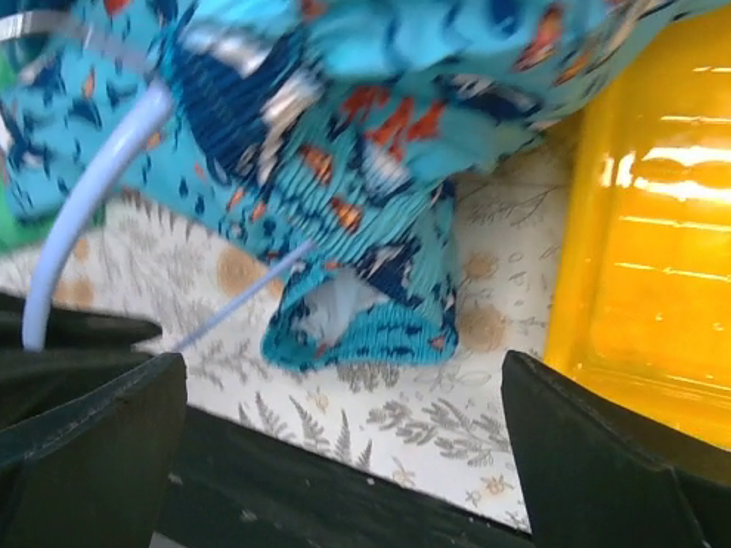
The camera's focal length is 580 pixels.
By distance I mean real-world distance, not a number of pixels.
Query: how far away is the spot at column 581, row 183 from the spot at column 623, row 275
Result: 74 mm
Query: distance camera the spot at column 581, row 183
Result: 274 mm
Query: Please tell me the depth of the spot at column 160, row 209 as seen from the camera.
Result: 467 mm
